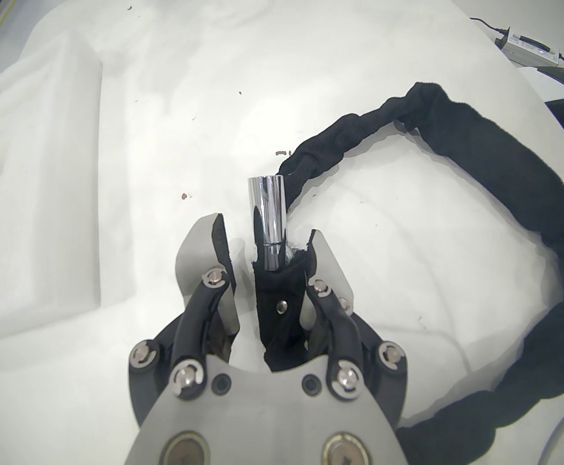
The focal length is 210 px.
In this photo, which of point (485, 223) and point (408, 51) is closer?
point (485, 223)

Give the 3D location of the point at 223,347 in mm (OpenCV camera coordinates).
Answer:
(-18, 44, 83)

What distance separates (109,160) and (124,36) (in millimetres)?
202

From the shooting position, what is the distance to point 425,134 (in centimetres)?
13.3

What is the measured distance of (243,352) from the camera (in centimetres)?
12.5

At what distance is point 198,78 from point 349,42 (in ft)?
0.480

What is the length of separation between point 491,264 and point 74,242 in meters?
0.278

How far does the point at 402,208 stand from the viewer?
132 millimetres

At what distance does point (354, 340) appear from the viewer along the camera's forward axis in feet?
0.229

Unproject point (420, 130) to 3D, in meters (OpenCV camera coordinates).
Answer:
(0.100, -0.071, 0.135)

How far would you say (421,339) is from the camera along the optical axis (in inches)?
4.34

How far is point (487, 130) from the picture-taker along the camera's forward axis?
107 millimetres

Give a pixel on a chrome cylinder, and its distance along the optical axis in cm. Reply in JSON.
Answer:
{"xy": [266, 206], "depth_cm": 10.8}

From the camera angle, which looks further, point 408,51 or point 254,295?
point 408,51

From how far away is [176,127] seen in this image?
187mm

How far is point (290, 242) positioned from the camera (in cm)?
13.9

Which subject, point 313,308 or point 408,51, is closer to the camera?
point 313,308

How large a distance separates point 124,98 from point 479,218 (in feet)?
1.069
